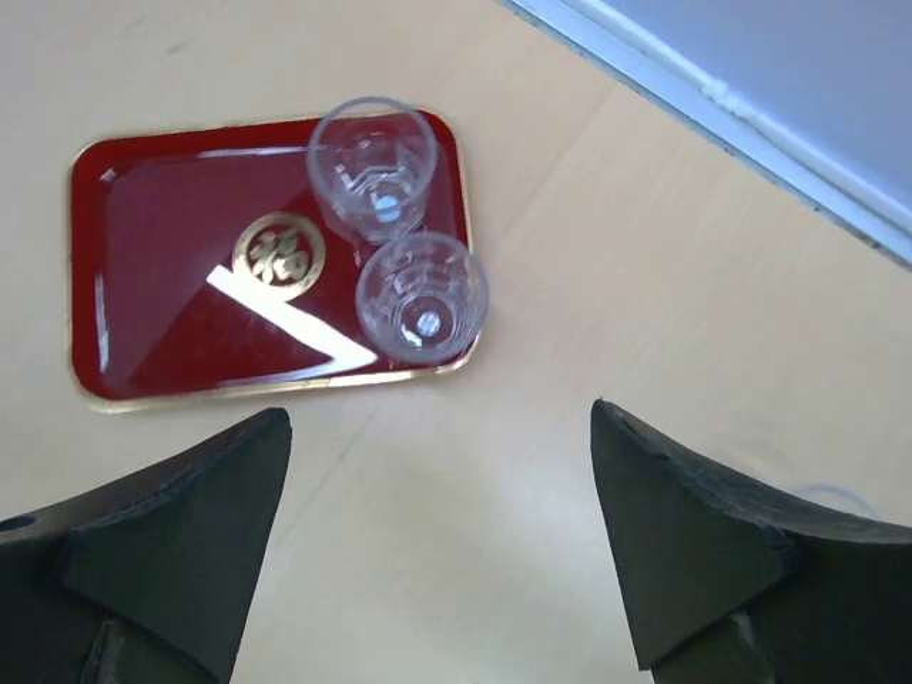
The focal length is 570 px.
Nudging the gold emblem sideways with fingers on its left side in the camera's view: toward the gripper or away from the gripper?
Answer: Toward the gripper
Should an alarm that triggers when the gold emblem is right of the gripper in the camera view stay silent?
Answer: Yes
